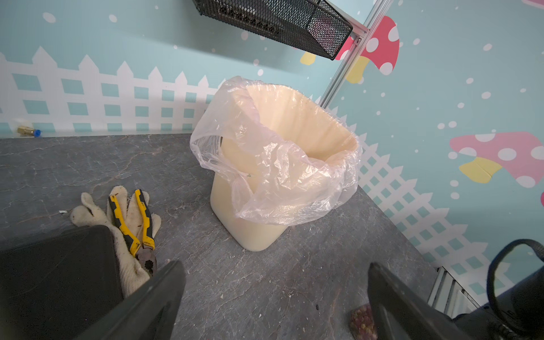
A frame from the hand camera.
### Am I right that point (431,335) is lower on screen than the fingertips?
yes

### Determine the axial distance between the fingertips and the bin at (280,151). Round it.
around 5 in

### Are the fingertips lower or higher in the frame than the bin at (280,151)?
lower

